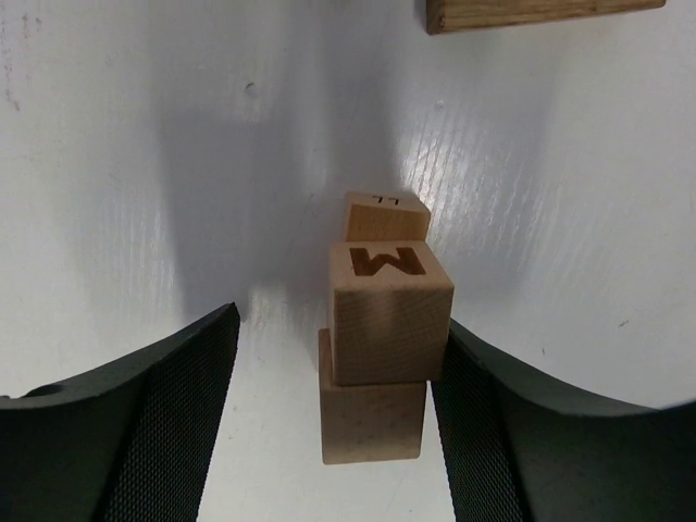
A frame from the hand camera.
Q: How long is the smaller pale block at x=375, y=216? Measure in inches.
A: 1.0 in.
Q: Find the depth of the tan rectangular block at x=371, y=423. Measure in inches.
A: 4.8 in.
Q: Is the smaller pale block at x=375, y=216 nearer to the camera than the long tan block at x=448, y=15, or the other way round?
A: The long tan block.
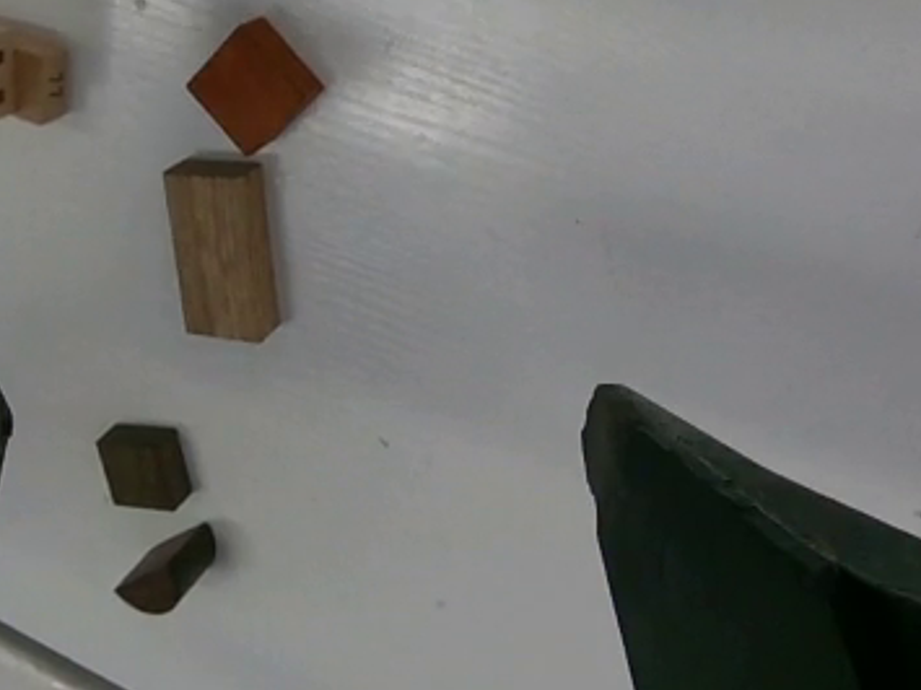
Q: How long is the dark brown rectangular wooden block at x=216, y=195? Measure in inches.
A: 2.4 in.
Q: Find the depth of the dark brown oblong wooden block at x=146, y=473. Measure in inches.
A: 15.4 in.
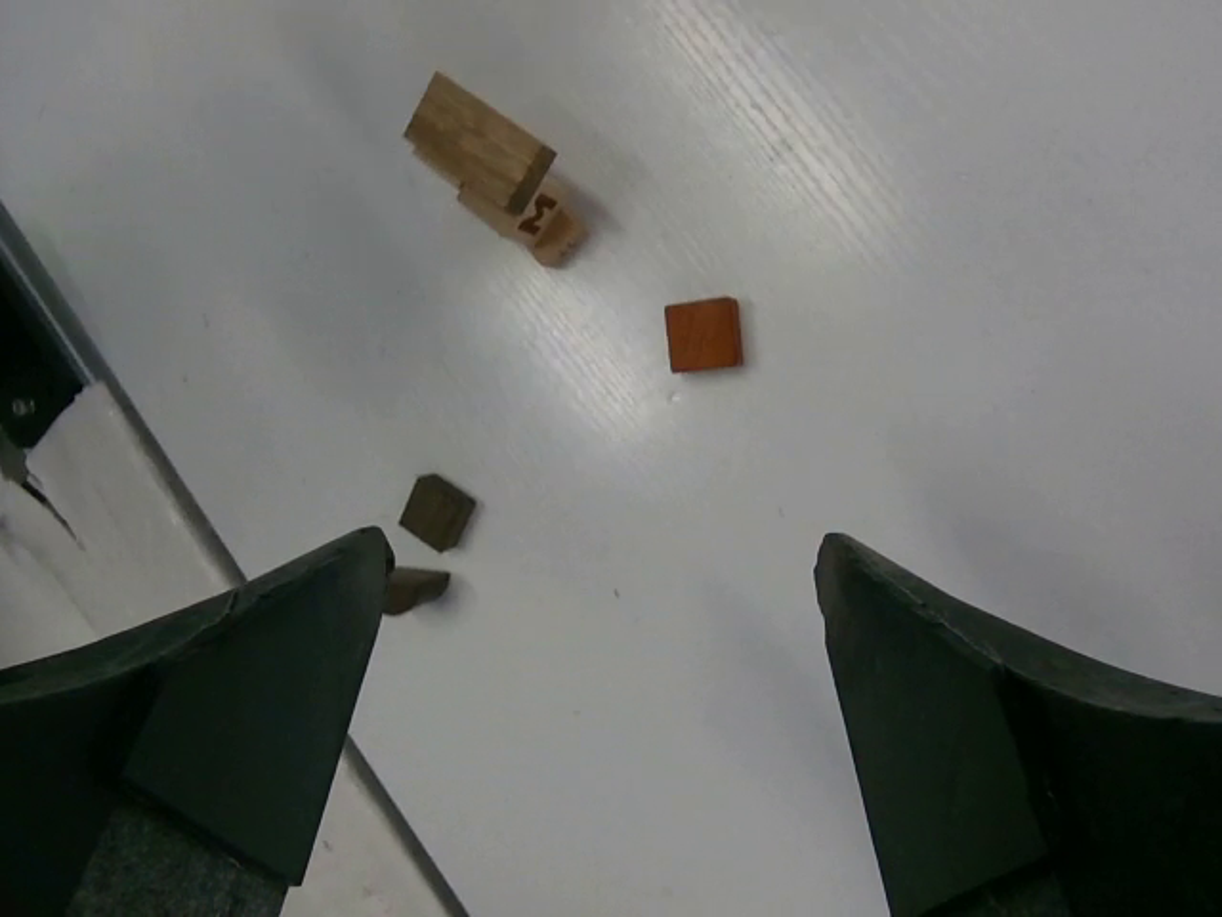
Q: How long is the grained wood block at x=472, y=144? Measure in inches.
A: 2.4 in.
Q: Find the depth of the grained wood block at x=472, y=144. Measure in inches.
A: 11.9 in.
